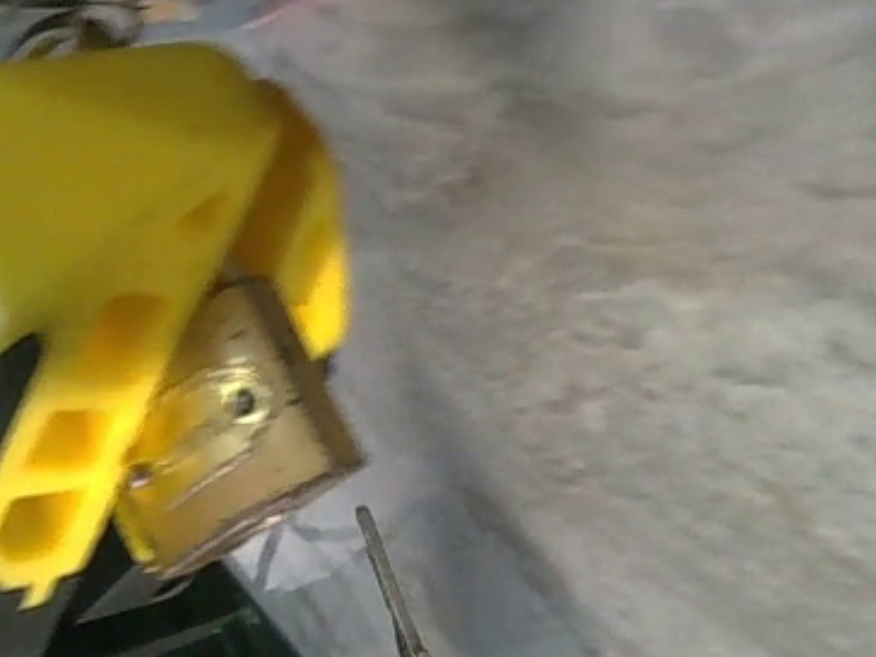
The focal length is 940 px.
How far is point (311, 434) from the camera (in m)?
0.09
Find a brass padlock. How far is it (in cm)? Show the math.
Location: (232, 431)
Edge pixels: (125, 477), (315, 364)
Size in pixels = √((315 - 125)² + (477 - 364)²) = 221 px
Physical size ≈ 2.3 cm
Distance from the camera = focal length × physical size / size in pixels = 940 × 2.3 / 221 = 9.8 cm
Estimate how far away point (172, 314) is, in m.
0.09
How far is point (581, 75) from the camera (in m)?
0.11
